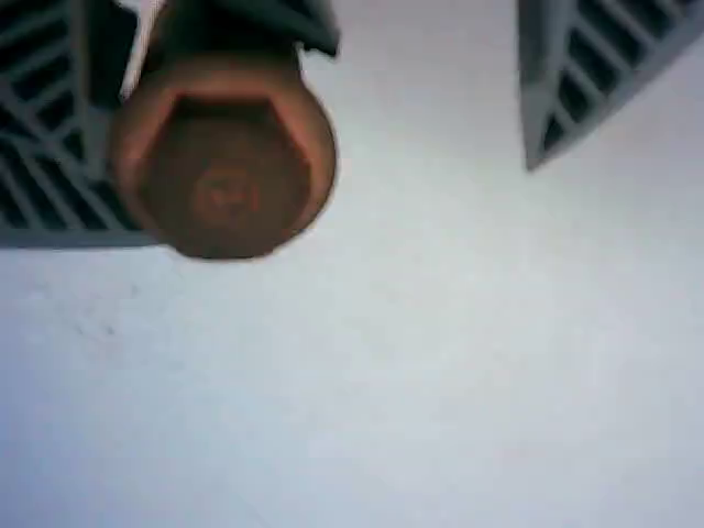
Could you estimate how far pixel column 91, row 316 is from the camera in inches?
6.6in
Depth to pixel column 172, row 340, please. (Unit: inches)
6.9in
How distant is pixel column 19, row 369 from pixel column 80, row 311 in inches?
1.0in
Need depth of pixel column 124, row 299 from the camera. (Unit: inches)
6.9in
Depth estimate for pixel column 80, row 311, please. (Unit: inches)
6.6in
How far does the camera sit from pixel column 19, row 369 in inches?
6.1in
